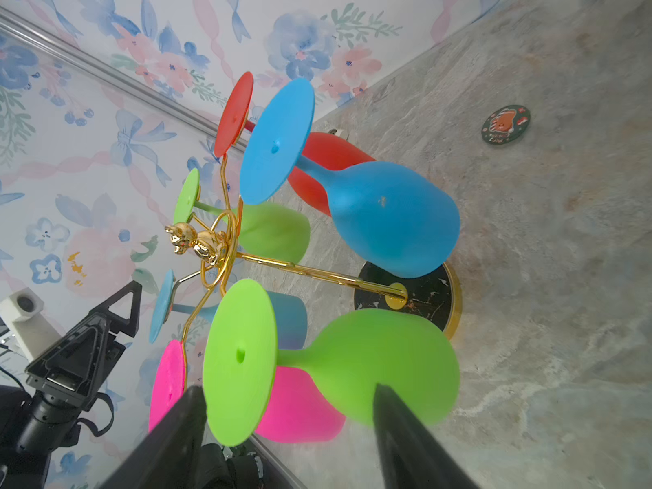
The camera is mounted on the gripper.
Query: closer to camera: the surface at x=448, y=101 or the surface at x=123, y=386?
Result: surface at x=448, y=101
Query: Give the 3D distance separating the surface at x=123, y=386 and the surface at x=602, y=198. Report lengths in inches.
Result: 36.1
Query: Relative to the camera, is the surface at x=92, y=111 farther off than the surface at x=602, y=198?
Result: Yes.
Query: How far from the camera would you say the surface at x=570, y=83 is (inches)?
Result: 13.7
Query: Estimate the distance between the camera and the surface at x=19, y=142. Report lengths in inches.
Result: 20.0
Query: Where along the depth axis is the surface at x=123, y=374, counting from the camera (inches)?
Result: 24.5
